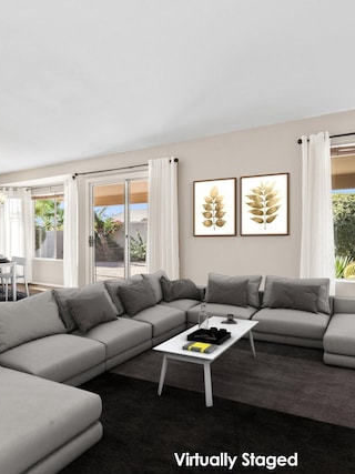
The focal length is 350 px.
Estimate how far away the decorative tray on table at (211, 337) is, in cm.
295.7
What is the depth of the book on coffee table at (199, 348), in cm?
268.4
